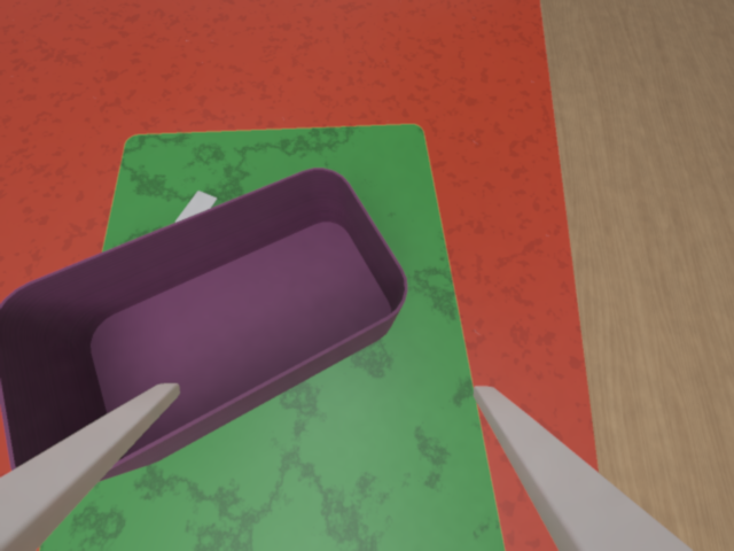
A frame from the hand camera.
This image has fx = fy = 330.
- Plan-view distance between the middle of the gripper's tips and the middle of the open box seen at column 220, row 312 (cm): 9 centimetres
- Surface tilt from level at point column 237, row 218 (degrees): 90 degrees
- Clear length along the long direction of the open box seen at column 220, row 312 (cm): 21 centimetres
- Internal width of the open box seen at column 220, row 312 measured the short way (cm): 11 centimetres
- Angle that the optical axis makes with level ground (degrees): 69 degrees
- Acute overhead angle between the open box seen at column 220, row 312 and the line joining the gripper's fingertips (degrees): 29 degrees
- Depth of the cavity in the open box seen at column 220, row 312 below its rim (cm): 7 centimetres
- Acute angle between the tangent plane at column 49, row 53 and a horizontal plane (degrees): 0 degrees
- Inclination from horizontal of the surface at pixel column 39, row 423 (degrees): 90 degrees
